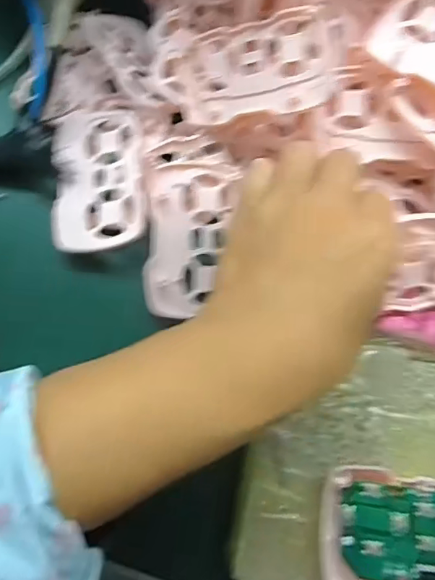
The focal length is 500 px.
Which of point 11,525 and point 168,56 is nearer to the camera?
point 11,525

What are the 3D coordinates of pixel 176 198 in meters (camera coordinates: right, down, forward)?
(-0.025, -0.056, 0.285)

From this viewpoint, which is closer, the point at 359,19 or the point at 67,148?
the point at 359,19

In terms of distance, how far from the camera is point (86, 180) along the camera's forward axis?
0.29 metres

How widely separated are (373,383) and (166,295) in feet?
0.38

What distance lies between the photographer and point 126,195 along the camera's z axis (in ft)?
0.94

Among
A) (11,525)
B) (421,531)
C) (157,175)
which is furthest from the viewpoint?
(157,175)

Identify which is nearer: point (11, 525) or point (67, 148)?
point (11, 525)

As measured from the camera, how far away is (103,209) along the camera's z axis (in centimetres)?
29.0

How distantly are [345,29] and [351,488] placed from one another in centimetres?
23.4

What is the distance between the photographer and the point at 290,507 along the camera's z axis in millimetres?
264

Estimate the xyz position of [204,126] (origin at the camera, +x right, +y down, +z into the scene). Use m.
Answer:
(-0.008, -0.097, 0.278)

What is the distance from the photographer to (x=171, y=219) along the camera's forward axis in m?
0.28

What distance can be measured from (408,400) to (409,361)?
0.062 ft

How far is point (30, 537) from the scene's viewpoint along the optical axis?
0.536 feet

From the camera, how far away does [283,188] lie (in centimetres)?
22.2

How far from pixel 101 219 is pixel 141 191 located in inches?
1.16

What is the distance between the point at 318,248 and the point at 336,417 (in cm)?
10.3

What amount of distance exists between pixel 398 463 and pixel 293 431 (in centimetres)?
5.2

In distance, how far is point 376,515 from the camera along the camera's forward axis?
0.25 metres

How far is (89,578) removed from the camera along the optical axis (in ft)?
0.63

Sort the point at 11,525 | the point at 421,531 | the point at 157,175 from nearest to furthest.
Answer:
the point at 11,525 → the point at 421,531 → the point at 157,175

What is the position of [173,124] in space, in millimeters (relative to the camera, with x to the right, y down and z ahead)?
(-29, -107, 304)
